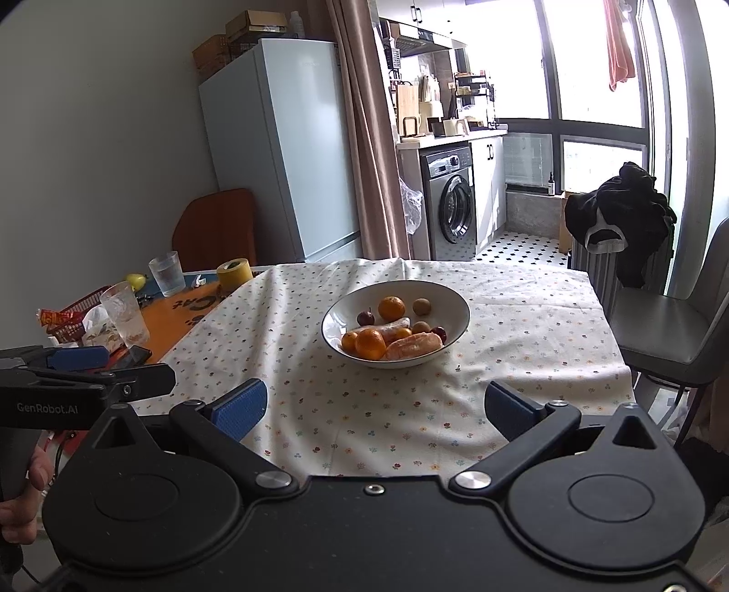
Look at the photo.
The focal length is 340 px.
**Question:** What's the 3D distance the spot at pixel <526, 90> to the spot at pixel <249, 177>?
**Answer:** 7.7ft

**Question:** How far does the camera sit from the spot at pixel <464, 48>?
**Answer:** 7.4ft

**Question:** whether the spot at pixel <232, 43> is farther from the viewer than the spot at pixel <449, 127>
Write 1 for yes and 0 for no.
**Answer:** 0

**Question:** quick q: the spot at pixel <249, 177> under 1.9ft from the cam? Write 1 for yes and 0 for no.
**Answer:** 0

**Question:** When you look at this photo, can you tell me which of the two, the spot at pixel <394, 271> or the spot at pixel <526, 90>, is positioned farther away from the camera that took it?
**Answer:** The spot at pixel <526, 90>

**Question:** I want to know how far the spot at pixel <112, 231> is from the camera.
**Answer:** 3.5ft

